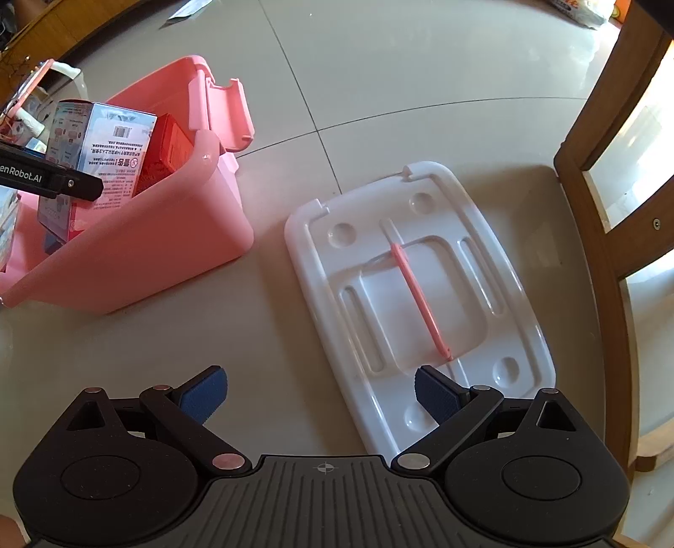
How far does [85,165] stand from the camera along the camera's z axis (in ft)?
0.533

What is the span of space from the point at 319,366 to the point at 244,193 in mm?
212

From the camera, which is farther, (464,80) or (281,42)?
(281,42)

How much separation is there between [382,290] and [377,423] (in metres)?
0.116

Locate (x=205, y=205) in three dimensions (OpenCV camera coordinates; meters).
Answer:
(-0.083, -0.064, 0.212)

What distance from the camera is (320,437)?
0.263 m

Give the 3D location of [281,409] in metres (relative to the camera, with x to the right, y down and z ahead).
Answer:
(-0.036, 0.105, 0.275)

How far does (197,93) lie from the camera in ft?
0.665

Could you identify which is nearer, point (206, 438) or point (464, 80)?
point (206, 438)

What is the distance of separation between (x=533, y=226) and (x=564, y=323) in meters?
0.110

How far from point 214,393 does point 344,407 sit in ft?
0.566

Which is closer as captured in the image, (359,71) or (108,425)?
(108,425)

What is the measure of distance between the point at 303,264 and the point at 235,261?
0.080 metres

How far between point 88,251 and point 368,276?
233mm

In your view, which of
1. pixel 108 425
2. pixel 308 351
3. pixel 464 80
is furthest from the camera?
pixel 464 80

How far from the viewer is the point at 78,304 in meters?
0.273

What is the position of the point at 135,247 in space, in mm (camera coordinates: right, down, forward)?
(-149, -38, 220)

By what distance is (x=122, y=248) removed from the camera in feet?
0.700

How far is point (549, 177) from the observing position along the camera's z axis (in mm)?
293

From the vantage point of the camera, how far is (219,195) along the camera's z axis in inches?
8.75

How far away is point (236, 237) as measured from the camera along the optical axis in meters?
0.283

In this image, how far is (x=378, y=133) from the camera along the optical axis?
0.342m

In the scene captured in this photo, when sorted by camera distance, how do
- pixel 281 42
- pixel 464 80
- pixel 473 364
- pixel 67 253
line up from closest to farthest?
pixel 67 253 < pixel 473 364 < pixel 464 80 < pixel 281 42
